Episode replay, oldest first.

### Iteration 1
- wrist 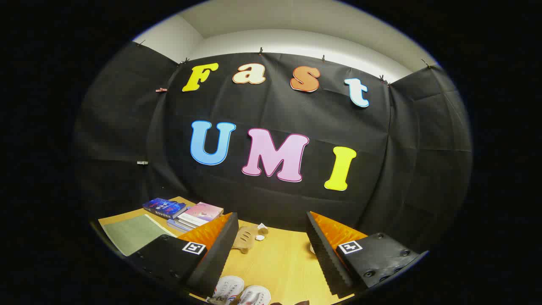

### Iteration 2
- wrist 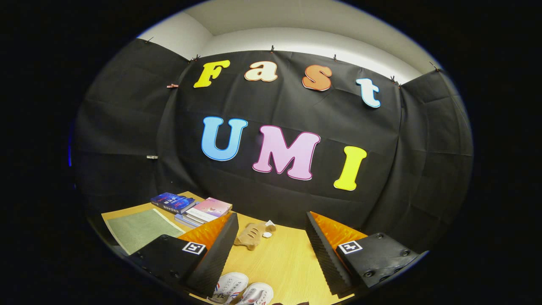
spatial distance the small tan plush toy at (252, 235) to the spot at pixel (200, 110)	38.1 inches
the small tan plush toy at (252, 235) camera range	20.1 inches
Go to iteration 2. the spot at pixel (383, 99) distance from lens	27.5 inches
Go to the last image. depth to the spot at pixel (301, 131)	31.0 inches
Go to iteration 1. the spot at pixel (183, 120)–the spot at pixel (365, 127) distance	50.9 inches
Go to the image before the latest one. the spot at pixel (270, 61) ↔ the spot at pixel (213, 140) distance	30.8 inches
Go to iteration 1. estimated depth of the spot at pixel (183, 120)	33.0 inches
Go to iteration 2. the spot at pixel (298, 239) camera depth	23.0 inches
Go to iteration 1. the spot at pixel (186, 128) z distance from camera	33.0 inches
